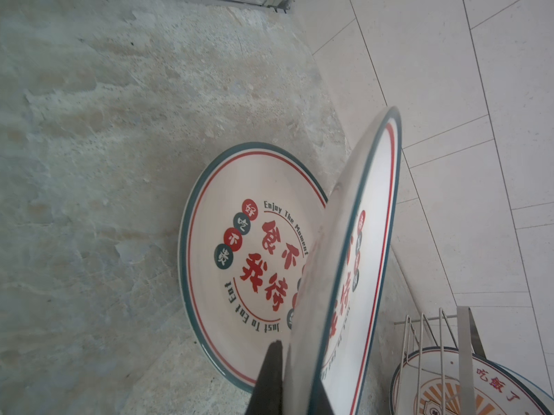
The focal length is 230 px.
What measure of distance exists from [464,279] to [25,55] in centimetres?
67.2

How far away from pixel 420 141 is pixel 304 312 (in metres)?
0.44

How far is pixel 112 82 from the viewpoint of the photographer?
0.16 m

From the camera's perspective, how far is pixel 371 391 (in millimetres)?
300

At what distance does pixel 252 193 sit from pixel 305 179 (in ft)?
0.24

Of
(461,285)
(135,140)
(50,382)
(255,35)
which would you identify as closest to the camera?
(50,382)

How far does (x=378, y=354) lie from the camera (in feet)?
1.11

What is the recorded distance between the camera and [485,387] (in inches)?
11.62

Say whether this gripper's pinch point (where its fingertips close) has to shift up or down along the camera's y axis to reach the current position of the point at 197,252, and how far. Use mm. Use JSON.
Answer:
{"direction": "up", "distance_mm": 28}

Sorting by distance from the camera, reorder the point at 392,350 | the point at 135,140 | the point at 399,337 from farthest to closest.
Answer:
the point at 399,337, the point at 392,350, the point at 135,140

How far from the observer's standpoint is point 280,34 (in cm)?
33.5

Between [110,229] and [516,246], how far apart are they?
0.59 m

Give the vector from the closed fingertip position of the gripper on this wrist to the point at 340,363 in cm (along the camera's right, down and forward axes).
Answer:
(4.5, 5.3, 7.5)

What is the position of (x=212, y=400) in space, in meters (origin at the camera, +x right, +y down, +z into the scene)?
(-0.045, 0.125, 0.155)

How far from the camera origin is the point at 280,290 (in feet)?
0.68

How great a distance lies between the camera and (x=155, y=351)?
0.14 meters

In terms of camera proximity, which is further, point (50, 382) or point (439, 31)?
point (439, 31)

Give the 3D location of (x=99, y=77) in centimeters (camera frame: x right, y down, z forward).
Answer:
(-11.3, -7.7, 15.6)

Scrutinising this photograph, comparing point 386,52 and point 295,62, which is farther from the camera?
point 386,52

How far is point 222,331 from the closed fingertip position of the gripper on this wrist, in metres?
0.08

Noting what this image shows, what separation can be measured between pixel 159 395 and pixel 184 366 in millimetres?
19

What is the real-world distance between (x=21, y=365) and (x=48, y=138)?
0.10 meters

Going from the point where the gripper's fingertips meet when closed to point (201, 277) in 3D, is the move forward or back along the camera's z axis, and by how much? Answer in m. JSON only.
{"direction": "forward", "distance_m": 0.061}

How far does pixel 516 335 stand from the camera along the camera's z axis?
46.9cm

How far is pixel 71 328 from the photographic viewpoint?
0.12 m

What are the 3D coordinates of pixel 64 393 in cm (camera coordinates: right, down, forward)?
(-10.2, 8.4, 10.9)

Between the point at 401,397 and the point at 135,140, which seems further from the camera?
the point at 401,397
